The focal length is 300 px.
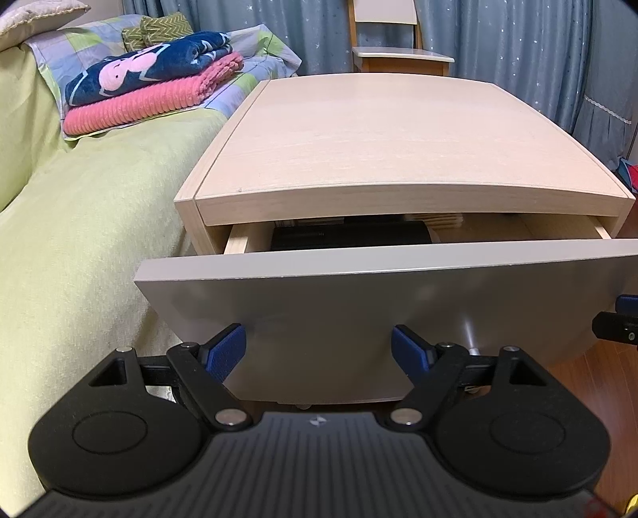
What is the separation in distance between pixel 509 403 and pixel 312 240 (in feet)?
0.701

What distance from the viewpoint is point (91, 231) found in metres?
0.282

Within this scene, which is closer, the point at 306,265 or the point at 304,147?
the point at 306,265

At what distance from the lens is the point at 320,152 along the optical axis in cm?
20.0

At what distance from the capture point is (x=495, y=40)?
1.092 meters

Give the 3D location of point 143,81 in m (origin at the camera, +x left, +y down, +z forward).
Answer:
(0.449, -0.451, 0.554)

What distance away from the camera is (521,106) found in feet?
0.970

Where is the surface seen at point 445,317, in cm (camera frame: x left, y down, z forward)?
(-5.9, 2.7, 13.1)

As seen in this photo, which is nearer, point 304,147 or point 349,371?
point 349,371

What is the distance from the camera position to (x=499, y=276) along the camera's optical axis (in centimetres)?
11.2

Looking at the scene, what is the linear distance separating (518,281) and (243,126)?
254 mm

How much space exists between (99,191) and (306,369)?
15.38 inches

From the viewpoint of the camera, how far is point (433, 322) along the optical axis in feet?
0.440

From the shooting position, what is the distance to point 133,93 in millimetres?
569

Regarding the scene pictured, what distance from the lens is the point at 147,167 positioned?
0.382 meters

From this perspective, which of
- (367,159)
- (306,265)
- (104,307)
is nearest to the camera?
(306,265)

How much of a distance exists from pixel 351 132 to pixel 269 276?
0.521ft

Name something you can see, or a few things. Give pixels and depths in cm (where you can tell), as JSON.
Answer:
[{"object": "yellow-green cover", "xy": [79, 223], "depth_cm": 29.0}, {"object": "light wood nightstand", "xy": [390, 131], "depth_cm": 22.1}, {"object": "silver knob", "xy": [474, 350]}, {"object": "wooden chair", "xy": [398, 44], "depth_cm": 122.1}]
